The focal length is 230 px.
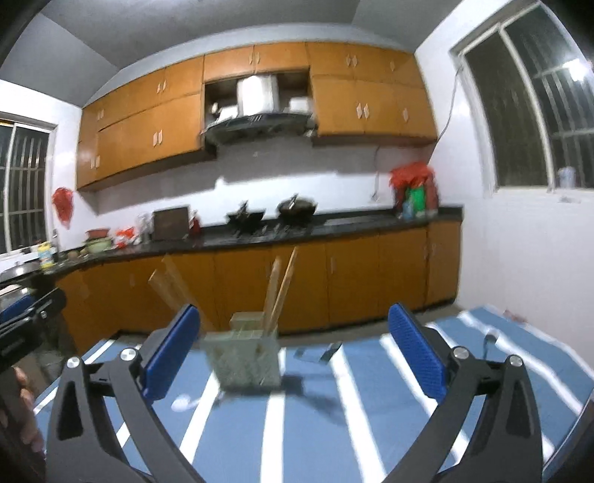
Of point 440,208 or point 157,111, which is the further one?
point 440,208

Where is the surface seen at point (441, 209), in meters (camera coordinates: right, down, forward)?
(1.326, -0.296, 1.788)

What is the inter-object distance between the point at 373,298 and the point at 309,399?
54.51 inches

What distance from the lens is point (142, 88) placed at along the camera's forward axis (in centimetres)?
144.2

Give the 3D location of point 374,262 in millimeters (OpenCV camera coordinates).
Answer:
(554, 147, 1564)

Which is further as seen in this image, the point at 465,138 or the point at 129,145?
the point at 129,145

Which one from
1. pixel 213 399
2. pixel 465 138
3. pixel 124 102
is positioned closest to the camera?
pixel 213 399

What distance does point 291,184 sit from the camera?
2.026 m

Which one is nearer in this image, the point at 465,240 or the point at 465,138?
the point at 465,138

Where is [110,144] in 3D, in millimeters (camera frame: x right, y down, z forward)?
(-1792, -939, 1502)

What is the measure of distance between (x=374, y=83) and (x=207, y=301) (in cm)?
223.9

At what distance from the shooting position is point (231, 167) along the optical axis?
198.2 centimetres

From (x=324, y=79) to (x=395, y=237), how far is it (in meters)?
1.392

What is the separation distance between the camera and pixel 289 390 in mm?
372

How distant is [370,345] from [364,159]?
75.12 inches

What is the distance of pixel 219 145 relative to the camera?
6.364 ft

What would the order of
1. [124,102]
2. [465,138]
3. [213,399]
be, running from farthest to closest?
[124,102]
[465,138]
[213,399]

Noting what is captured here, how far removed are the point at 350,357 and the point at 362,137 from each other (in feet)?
5.809

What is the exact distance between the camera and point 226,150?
195.9 cm

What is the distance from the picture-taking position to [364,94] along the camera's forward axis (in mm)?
1575

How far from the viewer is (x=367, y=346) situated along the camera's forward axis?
0.488 meters

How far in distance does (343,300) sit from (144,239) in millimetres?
1921

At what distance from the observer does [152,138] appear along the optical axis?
60.50 inches
